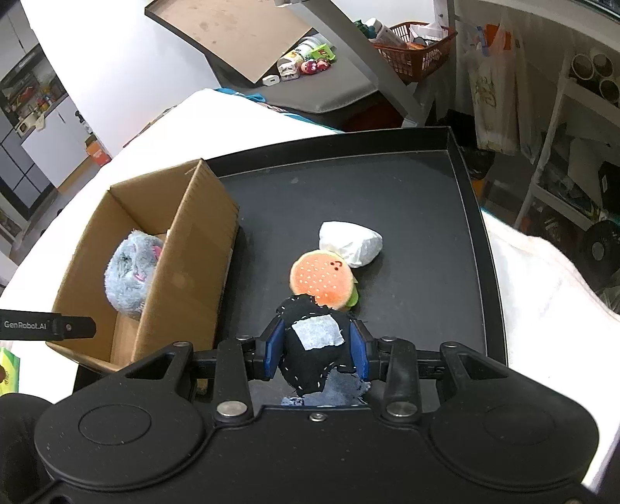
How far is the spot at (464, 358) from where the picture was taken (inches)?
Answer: about 3.1 inches
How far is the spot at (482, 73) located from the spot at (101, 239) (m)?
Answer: about 0.659 meters
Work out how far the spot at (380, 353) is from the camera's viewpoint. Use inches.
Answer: about 3.7 inches
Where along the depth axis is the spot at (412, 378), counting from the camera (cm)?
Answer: about 6.9 centimeters
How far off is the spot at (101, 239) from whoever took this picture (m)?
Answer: about 0.261 meters
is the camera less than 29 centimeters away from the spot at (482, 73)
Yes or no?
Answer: no
